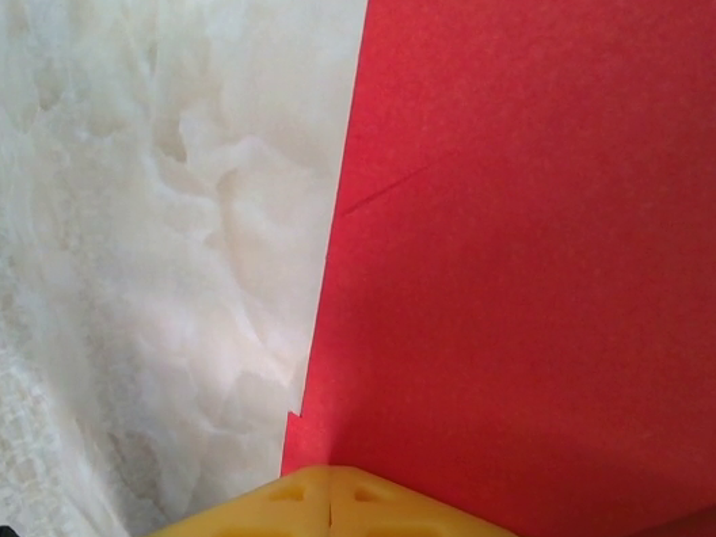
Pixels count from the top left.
### Check which of the wide red paper at (549,232) and the spot at pixel (102,75) is farther from the camera.
the spot at pixel (102,75)

### Give the 3D distance separating the spot at pixel (200,186) and the wide red paper at (549,232). (Unit: metres)
0.073 m

### Range to the spot at pixel (383,266)? (Unit: metres)
0.074 m

### Find the depth of the spot at pixel (200,186). (Unit: metres)
0.107 m

### Which is nearer in depth, the spot at pixel (332,369) or the spot at pixel (547,323)?
the spot at pixel (547,323)

### I need to know: is the spot at pixel (58,342) nearer the camera than the spot at pixel (334,2) is? Return a boolean.
false

